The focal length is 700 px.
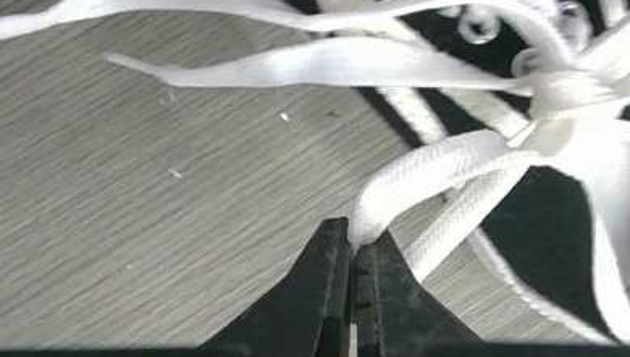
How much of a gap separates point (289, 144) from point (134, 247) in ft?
0.179

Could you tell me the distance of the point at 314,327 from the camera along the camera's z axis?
0.089 meters

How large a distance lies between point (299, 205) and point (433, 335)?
0.137 metres

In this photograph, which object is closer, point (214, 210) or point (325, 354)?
point (325, 354)

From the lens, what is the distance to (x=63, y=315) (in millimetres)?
214

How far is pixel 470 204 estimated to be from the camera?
0.143 metres

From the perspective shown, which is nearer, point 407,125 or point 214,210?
point 407,125

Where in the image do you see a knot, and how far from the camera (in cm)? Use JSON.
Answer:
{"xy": [579, 94], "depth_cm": 13.3}

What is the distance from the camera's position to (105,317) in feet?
0.718

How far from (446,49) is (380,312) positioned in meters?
0.070

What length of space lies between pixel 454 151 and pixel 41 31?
0.107m

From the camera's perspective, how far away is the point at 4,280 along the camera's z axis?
0.664 ft

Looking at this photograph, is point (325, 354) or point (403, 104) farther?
point (403, 104)

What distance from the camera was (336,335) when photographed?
0.290 ft

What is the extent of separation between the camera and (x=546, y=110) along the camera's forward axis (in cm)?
13.5

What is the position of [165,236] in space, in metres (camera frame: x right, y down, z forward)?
(-0.044, 0.017, 0.211)

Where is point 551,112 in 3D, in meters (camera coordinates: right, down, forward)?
(0.047, -0.013, 0.135)

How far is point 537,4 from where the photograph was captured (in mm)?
144
